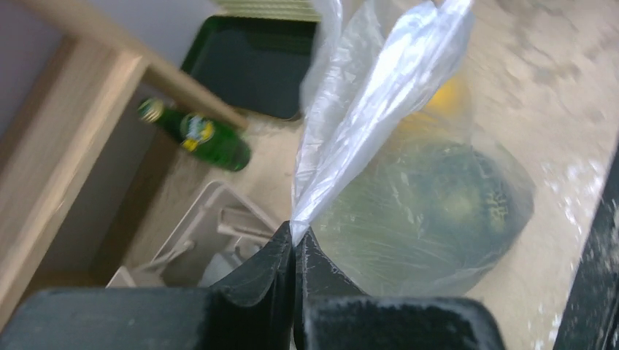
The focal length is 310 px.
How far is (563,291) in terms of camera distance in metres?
0.32

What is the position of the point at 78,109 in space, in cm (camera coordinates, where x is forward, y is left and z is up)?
(37.8, 28.8, 8.4)

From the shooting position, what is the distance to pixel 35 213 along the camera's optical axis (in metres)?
0.35

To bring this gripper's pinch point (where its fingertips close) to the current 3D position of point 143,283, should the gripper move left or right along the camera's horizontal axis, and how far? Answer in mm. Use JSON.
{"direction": "left", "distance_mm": 180}

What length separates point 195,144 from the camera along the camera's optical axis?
430 mm

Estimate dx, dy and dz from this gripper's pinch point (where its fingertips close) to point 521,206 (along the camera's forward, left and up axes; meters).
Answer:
(0.196, -0.238, -0.008)

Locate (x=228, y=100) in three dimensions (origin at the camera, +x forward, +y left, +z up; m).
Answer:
(0.576, 0.158, 0.142)

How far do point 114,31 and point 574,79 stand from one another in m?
0.53

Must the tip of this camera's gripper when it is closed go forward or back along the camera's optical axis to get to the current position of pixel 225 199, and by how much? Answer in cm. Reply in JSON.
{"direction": "forward", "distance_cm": 27.2}

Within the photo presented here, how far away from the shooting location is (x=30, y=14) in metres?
0.42

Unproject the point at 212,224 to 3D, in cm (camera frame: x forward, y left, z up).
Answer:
(42.9, 13.9, -6.5)

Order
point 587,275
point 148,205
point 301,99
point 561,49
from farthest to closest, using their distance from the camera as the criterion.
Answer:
point 148,205 → point 301,99 → point 561,49 → point 587,275

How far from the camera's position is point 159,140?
0.63 m

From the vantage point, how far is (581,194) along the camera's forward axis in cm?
33.8

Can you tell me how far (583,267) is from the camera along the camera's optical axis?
323 millimetres

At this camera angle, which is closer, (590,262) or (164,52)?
(590,262)

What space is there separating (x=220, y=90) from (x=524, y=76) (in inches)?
19.18

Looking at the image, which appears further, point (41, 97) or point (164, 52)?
point (164, 52)

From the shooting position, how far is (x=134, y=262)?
0.57 meters

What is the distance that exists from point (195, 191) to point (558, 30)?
583mm

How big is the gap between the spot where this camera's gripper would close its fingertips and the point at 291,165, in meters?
0.35

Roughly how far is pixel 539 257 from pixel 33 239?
1.814ft

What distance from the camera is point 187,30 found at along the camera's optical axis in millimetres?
621

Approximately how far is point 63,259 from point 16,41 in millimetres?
370

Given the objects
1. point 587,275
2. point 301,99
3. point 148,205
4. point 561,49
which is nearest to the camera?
point 587,275

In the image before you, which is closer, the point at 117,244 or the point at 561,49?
the point at 561,49

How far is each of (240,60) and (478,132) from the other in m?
0.43
